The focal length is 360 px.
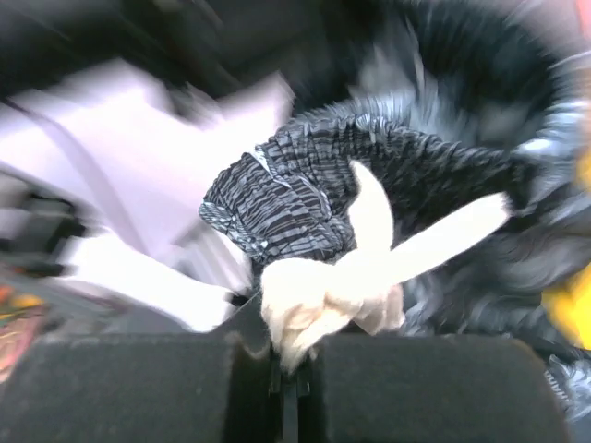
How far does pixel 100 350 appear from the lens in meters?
0.033

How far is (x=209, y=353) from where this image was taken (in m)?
0.034

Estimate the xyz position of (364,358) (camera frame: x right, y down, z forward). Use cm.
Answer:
(0.6, 1.2, 3.3)

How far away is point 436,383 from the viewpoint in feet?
0.103

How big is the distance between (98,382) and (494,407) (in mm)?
34

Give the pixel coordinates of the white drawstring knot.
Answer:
[346, 277]

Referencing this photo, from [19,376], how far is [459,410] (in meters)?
0.038

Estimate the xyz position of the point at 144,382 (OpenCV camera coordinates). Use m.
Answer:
(-0.013, 0.014, 0.031)

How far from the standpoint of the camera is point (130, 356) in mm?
33

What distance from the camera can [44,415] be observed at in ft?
0.098

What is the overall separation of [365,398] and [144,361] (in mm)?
20

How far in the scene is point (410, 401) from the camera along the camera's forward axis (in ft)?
0.100

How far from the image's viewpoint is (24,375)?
0.105 ft

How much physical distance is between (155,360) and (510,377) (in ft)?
0.104

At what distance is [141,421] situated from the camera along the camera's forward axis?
1.16 inches
